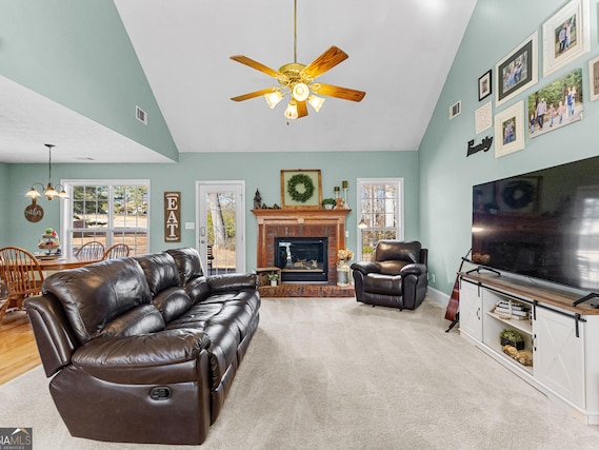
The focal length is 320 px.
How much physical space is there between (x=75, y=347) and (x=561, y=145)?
3.94m

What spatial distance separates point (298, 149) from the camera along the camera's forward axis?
20.7 feet

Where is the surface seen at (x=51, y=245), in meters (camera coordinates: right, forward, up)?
(-3.66, 4.74, -0.30)

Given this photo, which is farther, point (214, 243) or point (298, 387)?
point (214, 243)

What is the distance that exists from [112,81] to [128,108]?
0.45 metres

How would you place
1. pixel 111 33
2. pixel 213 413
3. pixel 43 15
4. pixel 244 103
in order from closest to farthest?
pixel 213 413 < pixel 43 15 < pixel 111 33 < pixel 244 103

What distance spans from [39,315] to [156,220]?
4.85 meters

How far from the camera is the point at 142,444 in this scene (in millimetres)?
1842

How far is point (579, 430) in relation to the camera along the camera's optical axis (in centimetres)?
196

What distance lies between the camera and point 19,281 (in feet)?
13.6

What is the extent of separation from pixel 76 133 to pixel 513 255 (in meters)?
5.40

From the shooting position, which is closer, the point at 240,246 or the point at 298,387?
the point at 298,387

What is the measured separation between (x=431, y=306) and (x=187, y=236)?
4.60m

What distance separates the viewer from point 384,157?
6.34m

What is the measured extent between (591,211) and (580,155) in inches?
27.0

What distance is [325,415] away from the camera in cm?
211

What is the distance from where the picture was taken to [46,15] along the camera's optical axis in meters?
3.11

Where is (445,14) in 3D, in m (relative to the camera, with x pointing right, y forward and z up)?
(1.94, 4.22, 2.79)

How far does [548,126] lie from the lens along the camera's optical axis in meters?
2.91

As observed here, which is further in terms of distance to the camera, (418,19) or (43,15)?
(418,19)

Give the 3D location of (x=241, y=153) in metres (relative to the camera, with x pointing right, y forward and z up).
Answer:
(-1.15, 6.38, 1.43)

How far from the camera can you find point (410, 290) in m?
4.54

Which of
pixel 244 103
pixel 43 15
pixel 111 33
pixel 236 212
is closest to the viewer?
pixel 43 15
